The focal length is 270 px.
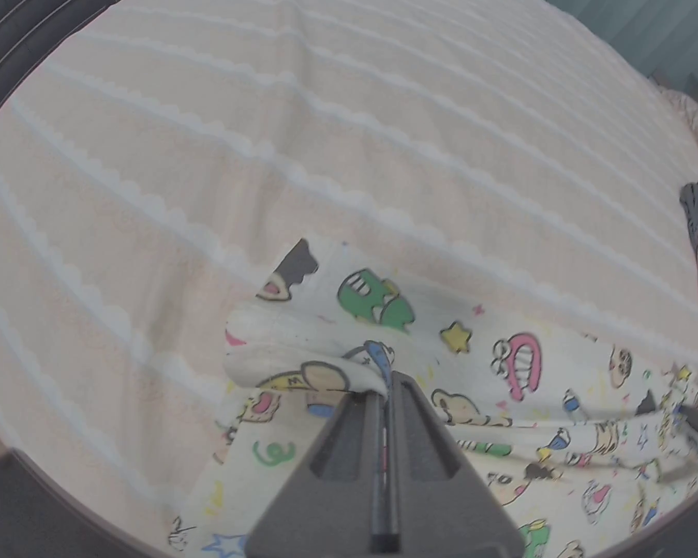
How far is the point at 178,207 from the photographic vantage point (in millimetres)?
174

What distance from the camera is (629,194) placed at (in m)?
0.242

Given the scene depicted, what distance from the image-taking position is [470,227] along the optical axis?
19.6 cm

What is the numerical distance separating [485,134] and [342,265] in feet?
0.676

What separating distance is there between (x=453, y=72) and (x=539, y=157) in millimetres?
147

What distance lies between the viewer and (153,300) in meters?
0.158

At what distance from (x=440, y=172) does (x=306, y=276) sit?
0.460 feet

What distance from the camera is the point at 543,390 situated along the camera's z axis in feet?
0.519

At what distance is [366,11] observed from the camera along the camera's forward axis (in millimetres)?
265

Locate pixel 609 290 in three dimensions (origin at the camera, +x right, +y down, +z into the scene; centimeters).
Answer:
(25.9, 2.2, 19.9)

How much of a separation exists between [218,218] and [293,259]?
0.205 ft

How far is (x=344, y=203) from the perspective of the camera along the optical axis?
18.8 cm

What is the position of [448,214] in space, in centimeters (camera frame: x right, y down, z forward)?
(7.7, -4.9, 19.6)

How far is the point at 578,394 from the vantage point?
15.8 cm

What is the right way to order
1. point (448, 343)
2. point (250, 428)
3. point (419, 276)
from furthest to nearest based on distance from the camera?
point (419, 276) → point (448, 343) → point (250, 428)

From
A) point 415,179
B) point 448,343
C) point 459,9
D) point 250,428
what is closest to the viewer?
point 250,428

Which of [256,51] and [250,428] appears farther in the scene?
[256,51]

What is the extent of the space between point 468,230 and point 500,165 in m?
0.090

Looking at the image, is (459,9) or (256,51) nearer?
(256,51)

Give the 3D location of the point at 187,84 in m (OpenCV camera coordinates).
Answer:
(-0.165, -0.181, 0.202)

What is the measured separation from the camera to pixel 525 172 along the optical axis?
220 millimetres

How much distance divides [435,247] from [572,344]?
134mm
